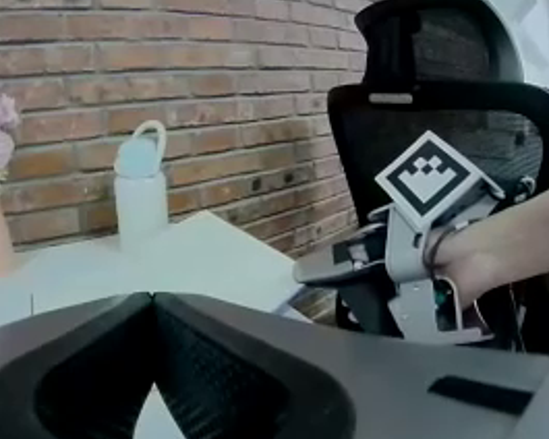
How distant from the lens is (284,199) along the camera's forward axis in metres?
0.832

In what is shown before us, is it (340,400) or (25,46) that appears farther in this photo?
(25,46)

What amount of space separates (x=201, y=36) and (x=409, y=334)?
0.582 m

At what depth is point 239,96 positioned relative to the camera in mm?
646

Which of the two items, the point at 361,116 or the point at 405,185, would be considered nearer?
the point at 405,185

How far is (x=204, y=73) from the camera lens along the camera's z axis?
1.876ft

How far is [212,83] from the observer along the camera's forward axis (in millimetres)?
592

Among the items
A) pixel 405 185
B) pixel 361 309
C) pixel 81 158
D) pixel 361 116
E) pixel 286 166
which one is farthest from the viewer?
pixel 286 166

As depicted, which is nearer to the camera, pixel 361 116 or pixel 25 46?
pixel 25 46

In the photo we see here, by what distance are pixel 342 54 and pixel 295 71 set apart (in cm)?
21.0

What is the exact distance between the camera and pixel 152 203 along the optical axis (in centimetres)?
45.6

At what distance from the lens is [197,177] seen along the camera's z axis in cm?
63.6

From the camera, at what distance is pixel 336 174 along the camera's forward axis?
95.5cm

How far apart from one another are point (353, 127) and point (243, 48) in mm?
289

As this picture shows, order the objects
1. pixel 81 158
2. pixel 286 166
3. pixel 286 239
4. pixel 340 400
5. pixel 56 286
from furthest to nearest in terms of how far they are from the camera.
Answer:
pixel 286 239 → pixel 286 166 → pixel 81 158 → pixel 56 286 → pixel 340 400

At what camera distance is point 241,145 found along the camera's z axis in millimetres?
689

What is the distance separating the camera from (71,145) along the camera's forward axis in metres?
0.441

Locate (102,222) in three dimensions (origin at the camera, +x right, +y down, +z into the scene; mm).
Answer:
(-311, 17, 525)

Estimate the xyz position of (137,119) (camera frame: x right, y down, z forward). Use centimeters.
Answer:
(-24.1, -17.9, 50.8)

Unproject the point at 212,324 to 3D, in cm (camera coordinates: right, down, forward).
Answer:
(-1.7, 3.1, 9.3)

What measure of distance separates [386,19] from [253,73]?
0.298 m

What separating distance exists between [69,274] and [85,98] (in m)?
0.298

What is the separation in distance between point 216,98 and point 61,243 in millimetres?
425
